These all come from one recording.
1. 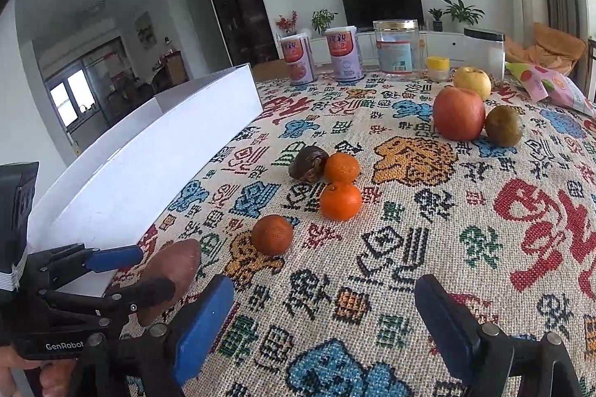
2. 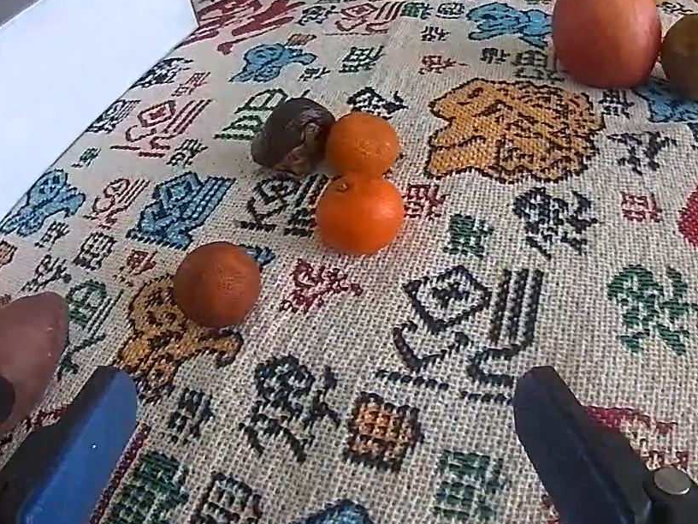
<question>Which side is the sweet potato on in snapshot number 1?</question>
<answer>Left</answer>
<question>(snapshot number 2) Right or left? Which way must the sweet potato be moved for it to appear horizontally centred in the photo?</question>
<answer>Right</answer>
